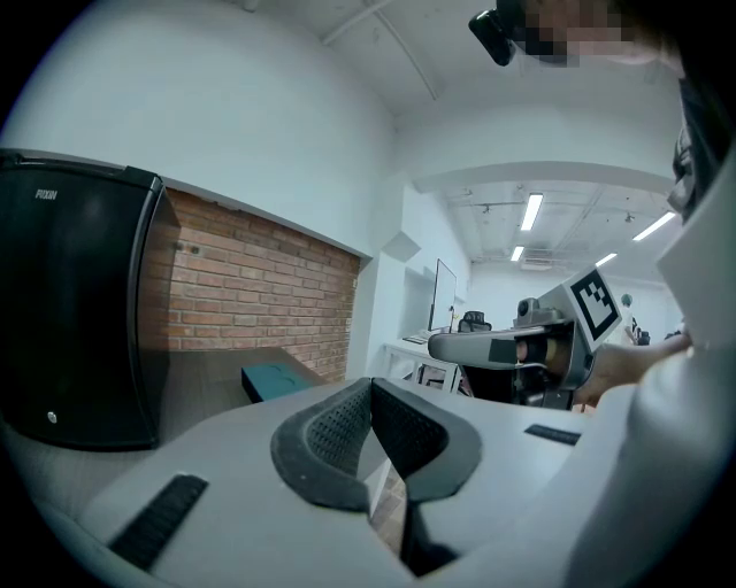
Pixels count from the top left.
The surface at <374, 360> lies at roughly one hundred thirty-two centimetres from the camera.
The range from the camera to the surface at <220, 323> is sixty-six centimetres.
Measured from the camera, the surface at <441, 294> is two hundred twenty-four centimetres away.
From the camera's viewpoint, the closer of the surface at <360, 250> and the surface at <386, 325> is the surface at <360, 250>.
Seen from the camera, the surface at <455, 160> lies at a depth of one hundred eleven centimetres.
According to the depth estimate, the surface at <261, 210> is sixty-eight centimetres from the camera.
